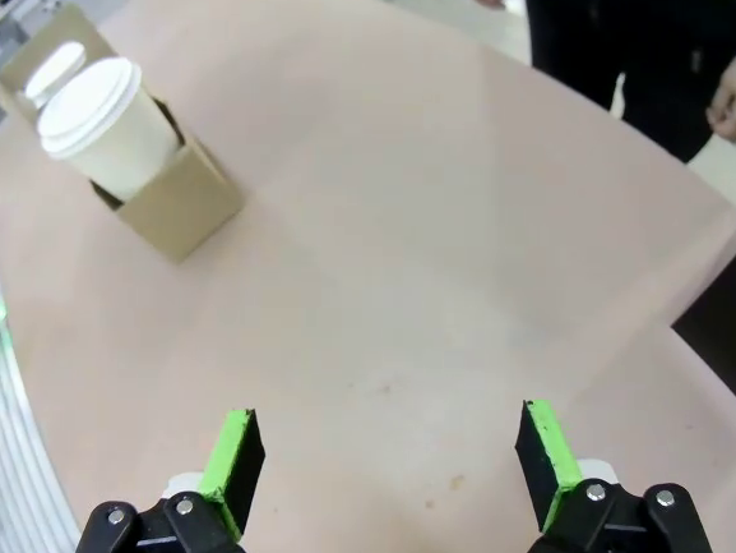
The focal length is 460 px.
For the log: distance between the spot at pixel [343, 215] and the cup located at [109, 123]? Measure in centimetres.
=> 19.9 cm
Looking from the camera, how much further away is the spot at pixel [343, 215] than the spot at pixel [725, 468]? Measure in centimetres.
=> 15.2 cm
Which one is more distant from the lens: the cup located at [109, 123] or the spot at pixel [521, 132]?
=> the spot at pixel [521, 132]
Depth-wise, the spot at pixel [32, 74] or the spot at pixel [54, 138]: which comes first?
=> the spot at pixel [54, 138]
